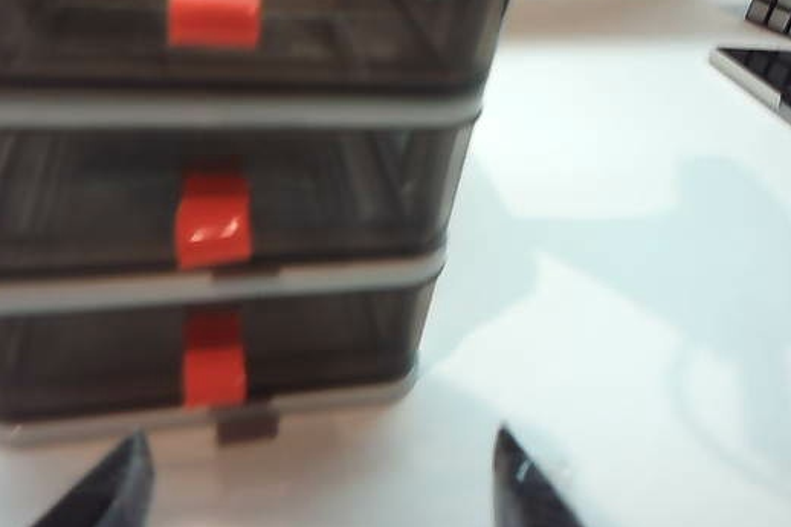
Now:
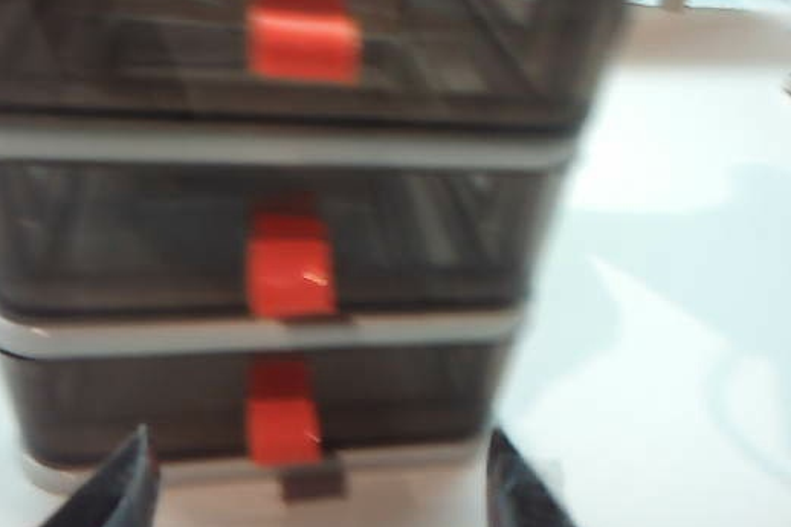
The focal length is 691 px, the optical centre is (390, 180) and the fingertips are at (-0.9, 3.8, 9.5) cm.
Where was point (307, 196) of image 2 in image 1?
[236, 158]
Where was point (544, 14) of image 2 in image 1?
out of view
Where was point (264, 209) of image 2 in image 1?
[194, 171]
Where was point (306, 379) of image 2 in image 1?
[235, 329]
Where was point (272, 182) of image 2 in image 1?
[198, 146]
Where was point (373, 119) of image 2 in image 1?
[288, 83]
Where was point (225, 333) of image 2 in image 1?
[157, 288]
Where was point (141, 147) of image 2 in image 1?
[74, 114]
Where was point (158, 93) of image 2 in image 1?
[88, 64]
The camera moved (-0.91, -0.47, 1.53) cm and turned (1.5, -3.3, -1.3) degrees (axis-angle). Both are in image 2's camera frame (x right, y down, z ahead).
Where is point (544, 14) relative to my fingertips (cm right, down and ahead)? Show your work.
Same point in image 1: out of view, so can't triangulate
Estimated depth ≈ 12.8 cm
Right of the camera = (x − centre x) × depth / focal length = (544 − 390) × 12.8 / 691 = 2.9 cm
Down from the camera = (y − centre y) × depth / focal length = (14 − 180) × 12.8 / 691 = -3.1 cm
Offset = (right, down, depth) − fingertips = (2.9, -3.1, 12.8) − (-0.9, 3.8, 9.5) = (3.8, -6.9, 3.3) cm
Between the fingers? no
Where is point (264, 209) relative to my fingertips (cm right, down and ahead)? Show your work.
Same point in image 1: (194, 171)
Lens distortion: small
Corrected for the turn = (194, 171) rotated by (-1.5, 3.3, 1.3) degrees = (236, 185)
Parallax in x = 236 − 264 = -28 px
Pixels from centre = 236 − 390 = -154 px
Depth = (focal length × move right − pixels from centre × move ahead) / parallax = (691 × (-0.91) − (-154) × 1.53) / (-28) = (-628.81 − (-235.62)) / (-28) = -393.19 / (-28) = 14.0 cm
Right of the camera = (x − centre x) × depth / focal length = (264 − 390) × 14.0 / 691 = -2.6 cm
Down from the camera = (y − centre y) × depth / focal length = (209 − 180) × 14.0 / 691 = 0.6 cm
Offset = (right, down, depth) − fingertips = (-2.6, 0.6, 14.0) − (-0.9, 3.8, 9.5) = (-1.7, -3.2, 4.5) cm
Between the fingers? no
